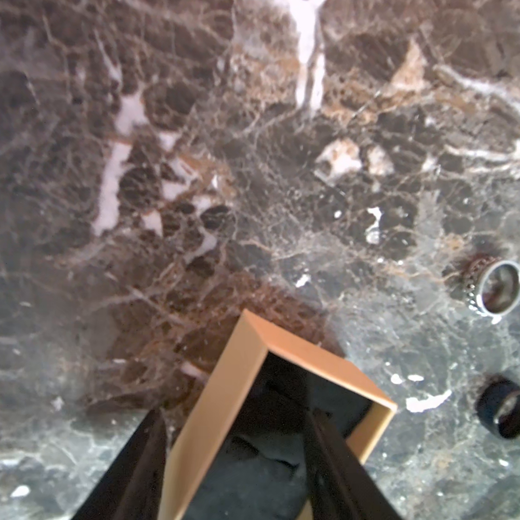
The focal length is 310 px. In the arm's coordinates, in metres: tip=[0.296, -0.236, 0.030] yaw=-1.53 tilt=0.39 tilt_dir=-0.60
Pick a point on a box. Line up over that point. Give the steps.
Box: at (260, 339)
Going straight down, the gripper lands at: (231, 425)
Offset right in the image ≈ 0.007 m
Offset up in the image ≈ 0.027 m
Image right, in the arm's axes = (cos(yaw), sin(yaw)) = (cos(-1.53), sin(-1.53)) = (0.041, -0.999)
Image up, in the arm's axes = (-sin(yaw), cos(yaw)) = (0.999, 0.041)
Move = offset right × image right + offset up × image up = 0.007 × (0.041, -0.999) + 0.027 × (0.999, 0.041) = (0.027, -0.006) m
Target = tip + move = (0.296, -0.236) + (0.027, -0.006) = (0.323, -0.242) m
Distance to move = √(0.027² + (-0.006)²) = 0.028 m
Lined up before the move (within 0.02 m)? 0.028 ≥ 0.02, so no
